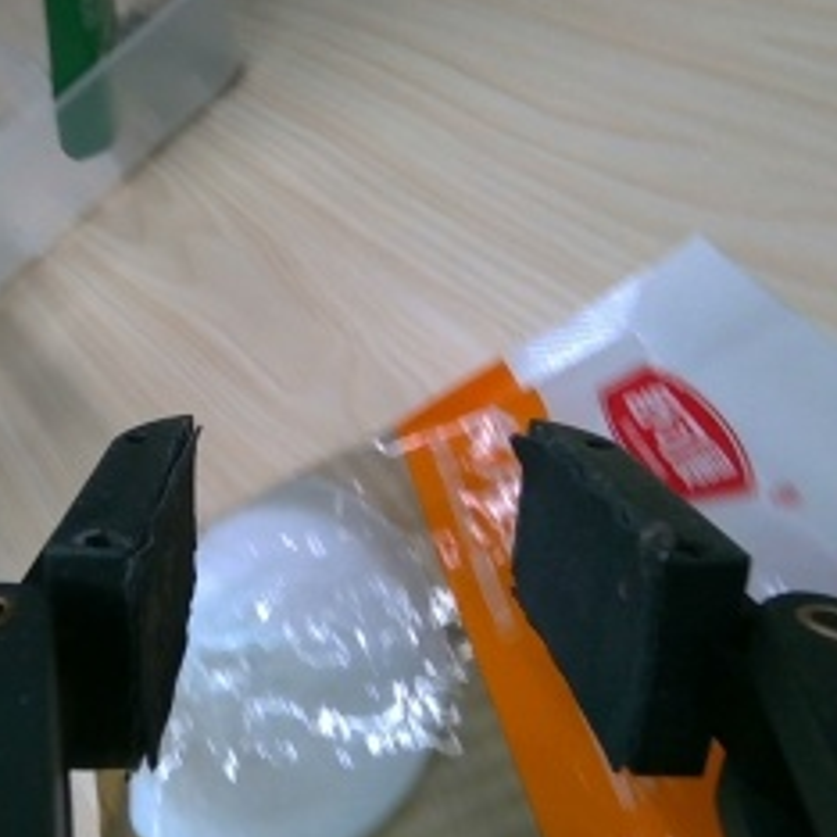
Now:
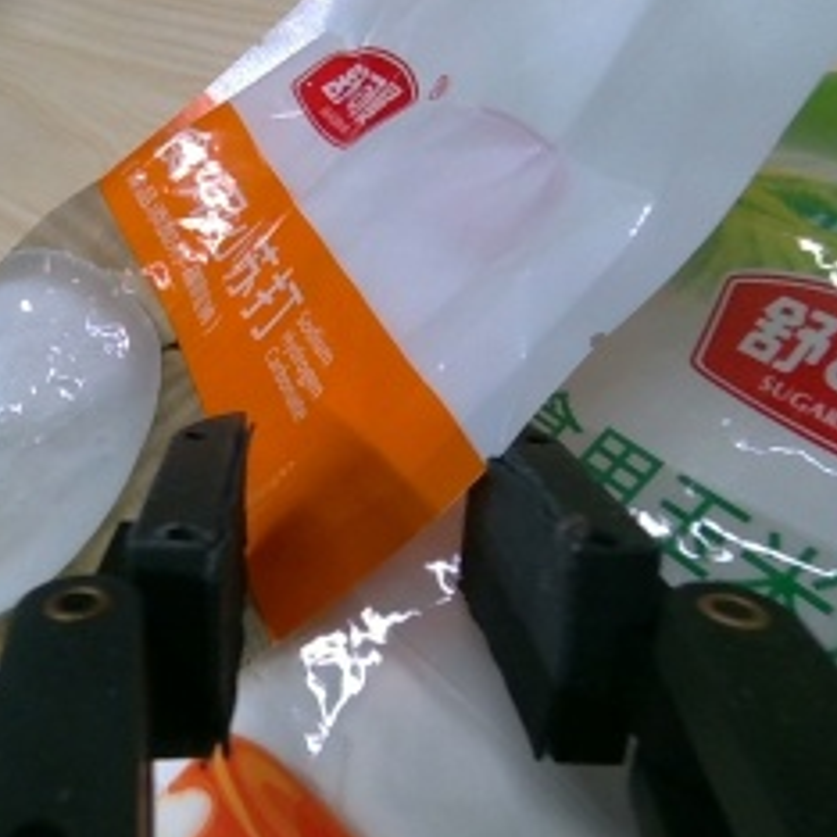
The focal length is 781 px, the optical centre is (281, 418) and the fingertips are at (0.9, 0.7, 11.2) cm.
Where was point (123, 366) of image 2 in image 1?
[409, 637]
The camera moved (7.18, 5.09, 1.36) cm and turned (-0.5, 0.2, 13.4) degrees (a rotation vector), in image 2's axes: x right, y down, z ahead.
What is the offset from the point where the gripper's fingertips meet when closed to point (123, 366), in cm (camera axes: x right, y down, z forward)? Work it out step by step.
Same point in image 1: (409, 637)
Lens distortion: small
Corrected for the turn = (409, 637) rotated by (0.5, -0.2, -13.4) degrees = (452, 594)
Parallax in x = 452 - 123 = 329 px
Pixels from centre = 452 - 281 = 171 px
Depth = (focal length * move right - pixels from centre * move ahead) / parallax = (781 * 7.18 - 171 * 1.36) / 329 = (5607.58 - 232.56) / 329 = 5375.02 / 329 = 16.3 cm
Right of the camera = (x - centre x) * depth / focal length = (123 - 281) * 16.3 / 781 = -3.3 cm
Down from the camera = (y - centre y) * depth / focal length = (366 - 418) * 16.3 / 781 = -1.1 cm
Offset = (right, down, depth) - fingertips = (-3.3, -1.1, 16.3) - (0.9, 0.7, 11.2) = (-4.2, -1.8, 5.1) cm
Between the fingers? no
